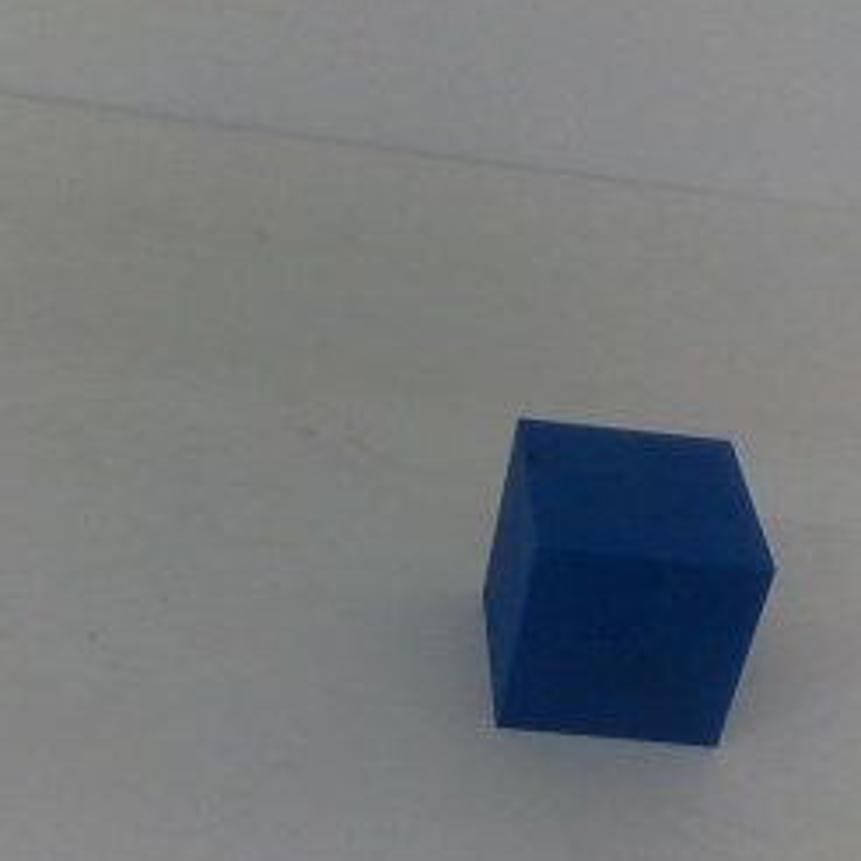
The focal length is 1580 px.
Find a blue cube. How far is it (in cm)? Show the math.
Position in the image: (628, 579)
Endpoints: (614, 735), (644, 432)
Size in the image = √((644 − 614)² + (735 − 432)²) = 304 px
Physical size ≈ 7.0 cm
Depth = focal length × physical size ÷ size in the image = 1580 × 7.0 ÷ 304 = 36.4 cm
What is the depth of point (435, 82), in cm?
61.2
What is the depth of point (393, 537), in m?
0.414
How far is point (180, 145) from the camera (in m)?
0.602
